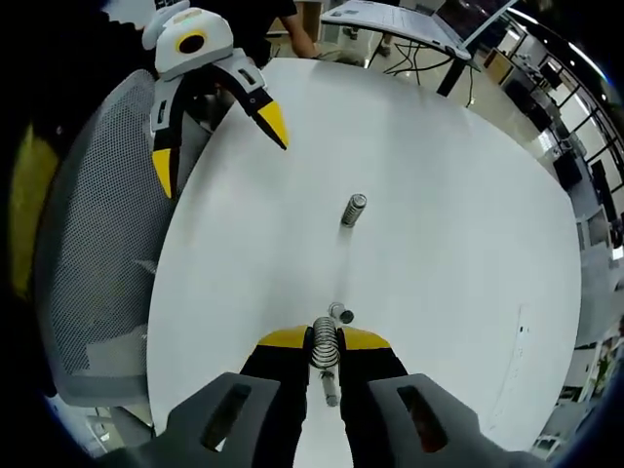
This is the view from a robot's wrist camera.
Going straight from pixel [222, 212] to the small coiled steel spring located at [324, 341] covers 19 centimetres.
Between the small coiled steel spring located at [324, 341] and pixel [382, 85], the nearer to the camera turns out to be the small coiled steel spring located at [324, 341].
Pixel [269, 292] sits 21 centimetres from the camera.
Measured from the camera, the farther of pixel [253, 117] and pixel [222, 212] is pixel [222, 212].
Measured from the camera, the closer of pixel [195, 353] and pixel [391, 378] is pixel [391, 378].
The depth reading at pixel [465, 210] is 25 centimetres.
